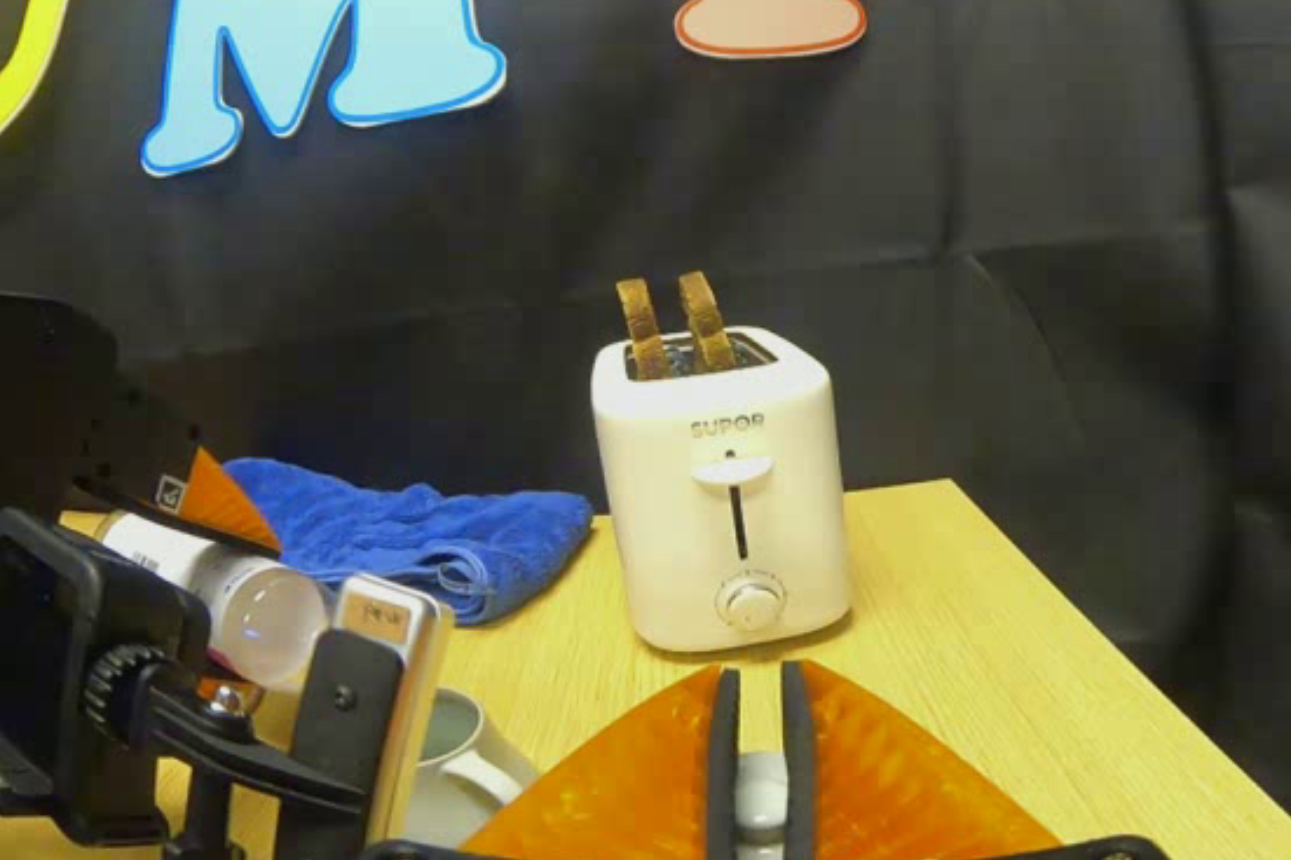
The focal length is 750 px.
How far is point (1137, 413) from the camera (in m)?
0.530
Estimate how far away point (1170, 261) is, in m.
0.495
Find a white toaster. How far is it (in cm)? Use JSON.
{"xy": [720, 439], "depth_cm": 34.6}
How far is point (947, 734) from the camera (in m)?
0.272
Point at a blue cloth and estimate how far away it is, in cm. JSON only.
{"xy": [481, 551], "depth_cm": 42.1}
